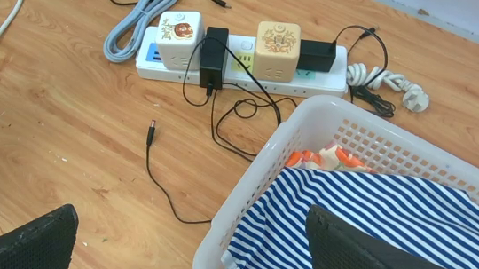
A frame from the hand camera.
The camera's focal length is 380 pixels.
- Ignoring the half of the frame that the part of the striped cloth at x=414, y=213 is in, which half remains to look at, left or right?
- left
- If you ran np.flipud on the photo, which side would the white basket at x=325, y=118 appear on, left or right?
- right
